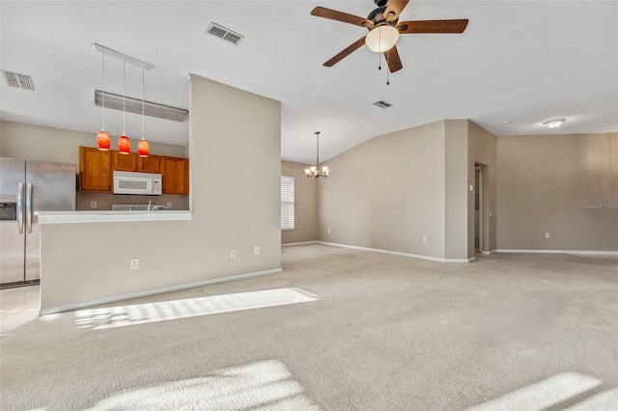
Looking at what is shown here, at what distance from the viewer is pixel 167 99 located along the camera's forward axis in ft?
14.5

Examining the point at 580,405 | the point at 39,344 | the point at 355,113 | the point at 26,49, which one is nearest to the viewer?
the point at 580,405

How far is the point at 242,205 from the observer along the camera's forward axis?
4277 mm

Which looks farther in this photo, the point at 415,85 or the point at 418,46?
the point at 415,85

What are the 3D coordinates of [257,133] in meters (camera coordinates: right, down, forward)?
(-0.87, -1.21, 4.46)

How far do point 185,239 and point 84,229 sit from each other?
3.63 feet

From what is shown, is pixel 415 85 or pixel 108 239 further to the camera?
pixel 415 85

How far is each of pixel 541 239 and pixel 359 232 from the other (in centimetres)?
460

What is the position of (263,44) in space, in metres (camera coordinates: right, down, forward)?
(-0.55, -1.93, 3.18)

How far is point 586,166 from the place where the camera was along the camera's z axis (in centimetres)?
665

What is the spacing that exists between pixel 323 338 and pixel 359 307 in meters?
0.86

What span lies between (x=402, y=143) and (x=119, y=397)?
649cm

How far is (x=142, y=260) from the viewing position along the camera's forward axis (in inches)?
133

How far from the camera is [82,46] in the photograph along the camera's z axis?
3041mm

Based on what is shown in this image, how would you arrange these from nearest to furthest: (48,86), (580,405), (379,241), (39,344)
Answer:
1. (580,405)
2. (39,344)
3. (48,86)
4. (379,241)

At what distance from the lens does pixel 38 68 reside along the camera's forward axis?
3.37 meters

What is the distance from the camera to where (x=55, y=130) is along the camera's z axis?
4812mm

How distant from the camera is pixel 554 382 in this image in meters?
1.70

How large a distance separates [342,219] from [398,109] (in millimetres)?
3783

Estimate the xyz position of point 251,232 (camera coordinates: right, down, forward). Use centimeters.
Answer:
(-94, 45, 436)

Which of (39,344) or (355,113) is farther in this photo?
(355,113)

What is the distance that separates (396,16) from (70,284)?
4.26 meters

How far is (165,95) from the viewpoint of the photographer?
4285mm
